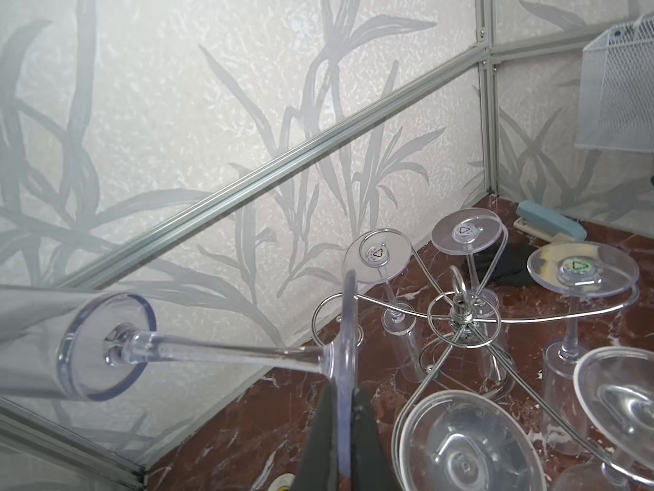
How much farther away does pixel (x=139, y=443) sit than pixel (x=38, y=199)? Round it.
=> In this image, pixel (x=139, y=443) is behind pixel (x=38, y=199) by roughly 0.20 m.
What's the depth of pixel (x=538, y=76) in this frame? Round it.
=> The scene depth at pixel (x=538, y=76) is 0.63 m.
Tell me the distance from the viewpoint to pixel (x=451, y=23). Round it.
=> From where the picture was taken, pixel (x=451, y=23) is about 0.64 m away.
